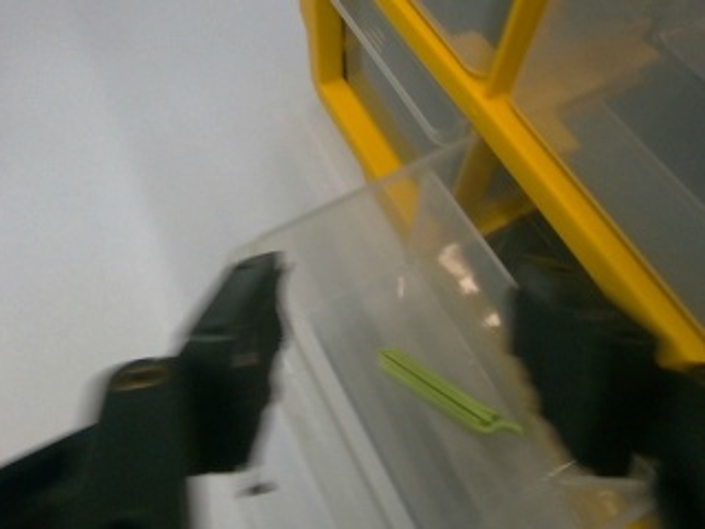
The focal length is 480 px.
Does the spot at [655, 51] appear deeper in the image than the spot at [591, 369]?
Yes

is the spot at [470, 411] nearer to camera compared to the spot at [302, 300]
Yes

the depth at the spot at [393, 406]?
~23.0 centimetres

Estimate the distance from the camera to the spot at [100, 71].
~32.4 centimetres

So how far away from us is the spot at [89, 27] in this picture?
~34.3 centimetres

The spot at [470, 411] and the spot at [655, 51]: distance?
~14.4 centimetres

